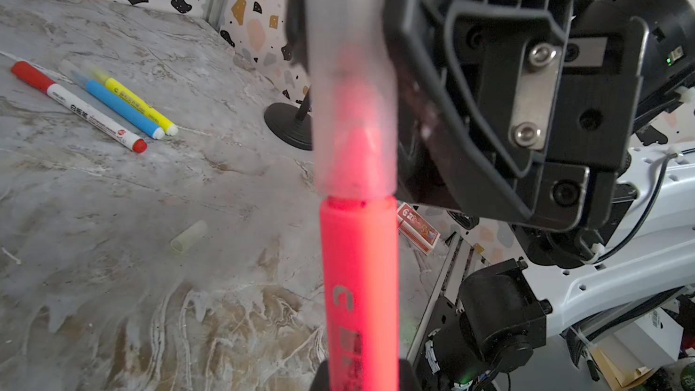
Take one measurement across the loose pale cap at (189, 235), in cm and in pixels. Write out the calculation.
Real size ≈ 4.1 cm
Edges: (174, 250), (205, 222)
Size in pixels = sqrt((205 - 174)^2 + (250 - 222)^2) = 42 px
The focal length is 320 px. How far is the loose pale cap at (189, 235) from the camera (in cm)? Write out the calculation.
Depth = focal length * real size / size in pixels = 320 * 4.1 / 42 = 31.2 cm
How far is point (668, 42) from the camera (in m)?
0.15
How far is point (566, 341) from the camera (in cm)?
63.1
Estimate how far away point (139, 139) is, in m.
0.36
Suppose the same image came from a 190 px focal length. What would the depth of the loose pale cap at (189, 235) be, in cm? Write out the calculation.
Depth = focal length * real size / size in pixels = 190 * 4.1 / 42 = 18.5 cm
